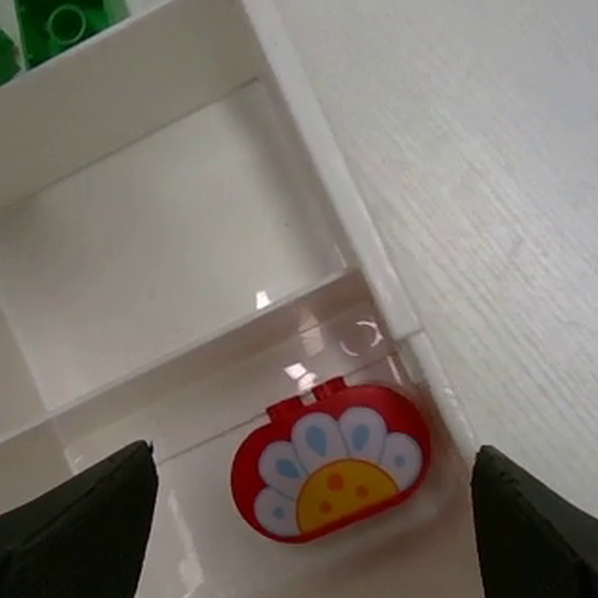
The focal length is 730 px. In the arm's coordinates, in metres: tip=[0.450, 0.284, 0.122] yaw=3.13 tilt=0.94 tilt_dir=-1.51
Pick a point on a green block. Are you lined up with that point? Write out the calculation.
Green block: pixel (77, 6)
Going straight down, the gripper lands at: (345, 447)
Error right in the picture ≈ -0.092 m
Error up in the picture ≈ 0.145 m
Picture right, in the arm's axes = (cos(yaw), sin(yaw)) = (cos(3.13), sin(3.13)) = (-1.000, 0.012)
Picture up, in the arm's axes = (-sin(yaw), cos(yaw)) = (-0.012, -1.000)
Move = error right × picture right + error up × picture up = -0.092 × (-1.000, 0.012) + 0.145 × (-0.012, -1.000) = (0.090, -0.146) m
New position = tip + move = (0.450, 0.284) + (0.090, -0.146) = (0.540, 0.138) m
Distance to move = √(0.090² + (-0.146)²) = 0.172 m
Lined up (within 0.02 m)? 0.172 ≥ 0.02, so no
